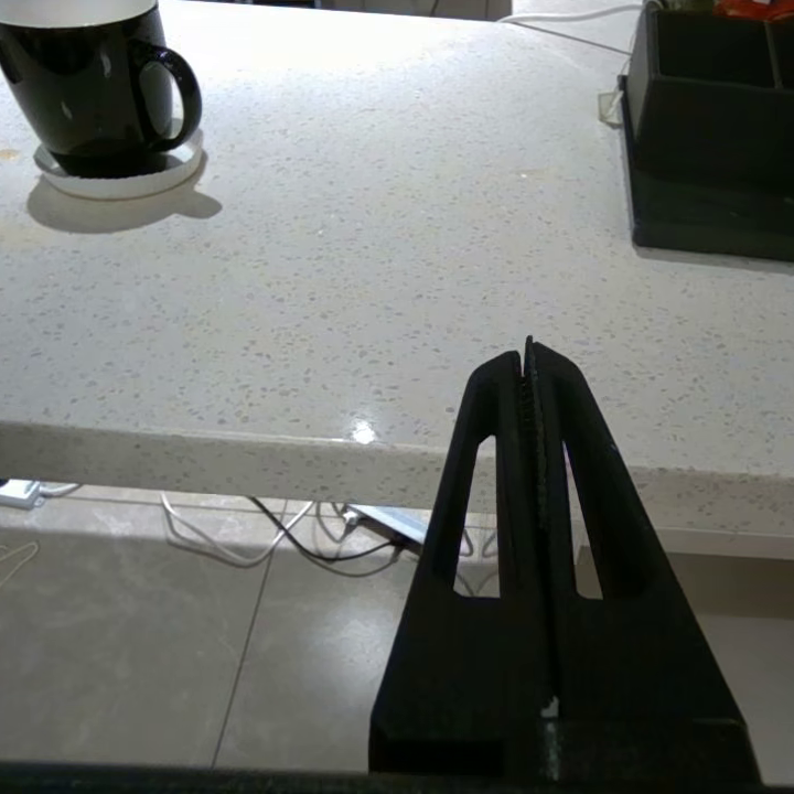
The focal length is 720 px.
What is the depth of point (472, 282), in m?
0.34
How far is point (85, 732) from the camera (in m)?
1.01
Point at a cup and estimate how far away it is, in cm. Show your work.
Pixel: (88, 62)
Endpoints: (22, 109), (163, 38)
Apparent span = √((163 - 22)² + (109 - 38)²) = 158 px
True span ≈ 8.7 cm
Depth = focal length × true span / apparent span = 720 × 8.7 / 158 = 39.6 cm
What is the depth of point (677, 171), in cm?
43.7
